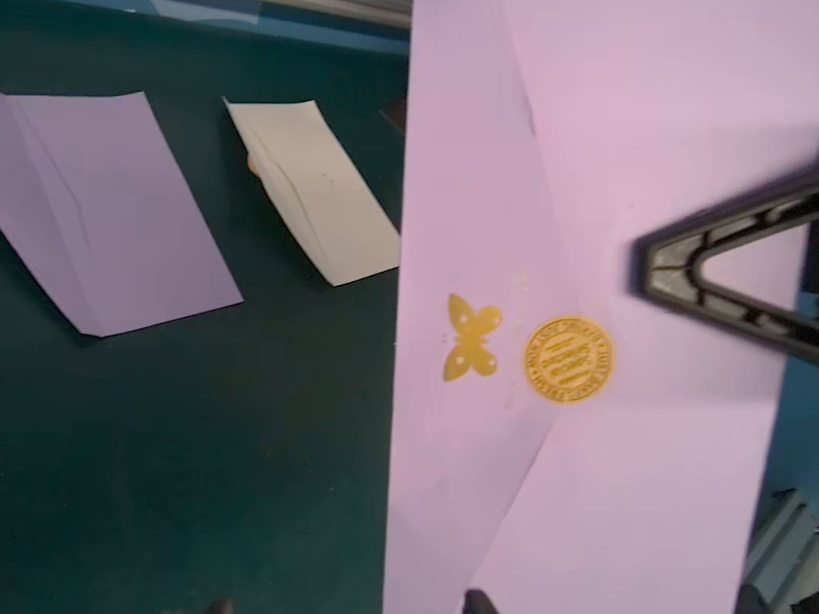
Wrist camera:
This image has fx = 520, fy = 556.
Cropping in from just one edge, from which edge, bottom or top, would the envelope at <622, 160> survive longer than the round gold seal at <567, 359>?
bottom

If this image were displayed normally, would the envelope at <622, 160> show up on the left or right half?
right

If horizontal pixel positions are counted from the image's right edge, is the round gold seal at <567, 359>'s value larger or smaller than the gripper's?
smaller

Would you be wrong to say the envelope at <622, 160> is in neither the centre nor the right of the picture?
yes

